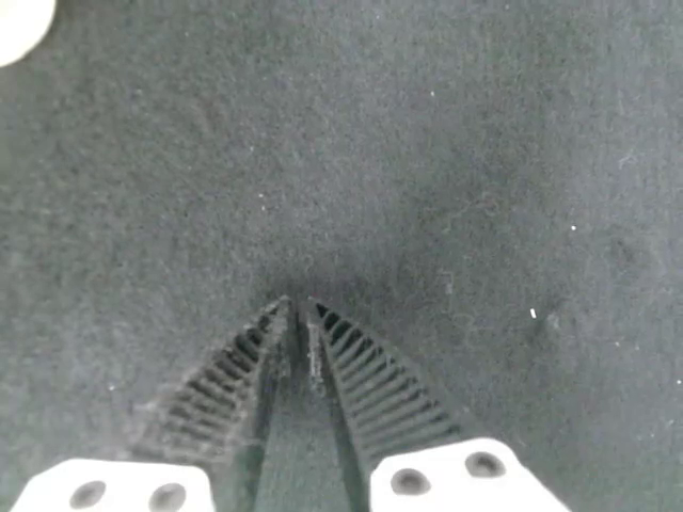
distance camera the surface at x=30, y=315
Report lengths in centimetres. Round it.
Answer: Approximately 12 centimetres.
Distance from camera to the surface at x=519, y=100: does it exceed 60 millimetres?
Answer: Yep.
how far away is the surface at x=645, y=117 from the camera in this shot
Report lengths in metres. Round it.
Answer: Approximately 0.15 metres.
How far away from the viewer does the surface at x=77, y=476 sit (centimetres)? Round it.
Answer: Approximately 7 centimetres.
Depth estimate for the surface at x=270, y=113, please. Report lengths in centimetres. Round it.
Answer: Approximately 13 centimetres.
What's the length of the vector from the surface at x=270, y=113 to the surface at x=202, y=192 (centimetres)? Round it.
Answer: Approximately 3 centimetres.
